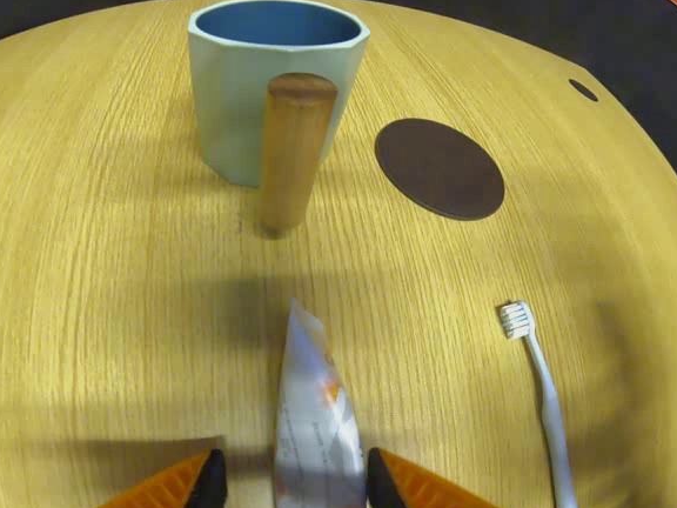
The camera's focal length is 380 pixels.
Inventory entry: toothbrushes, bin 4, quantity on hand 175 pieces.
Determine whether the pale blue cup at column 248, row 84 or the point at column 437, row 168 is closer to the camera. pale blue cup
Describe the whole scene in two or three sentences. A table with a wood-grain top holds a pale blue cup-like container, a brown cylinder, a toothbrush and a whitish object with a pointed end. A dark brown disc shape is also visible on the tabletop. Orange and black gripper fingers show at the bottom edge of the photo.
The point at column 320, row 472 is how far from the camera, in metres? 0.119
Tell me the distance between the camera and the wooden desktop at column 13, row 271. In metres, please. 0.151
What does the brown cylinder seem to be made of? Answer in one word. Wood
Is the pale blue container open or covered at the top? The pale blue container is open at the top.
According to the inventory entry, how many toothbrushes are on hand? There are 175 pieces on hand.
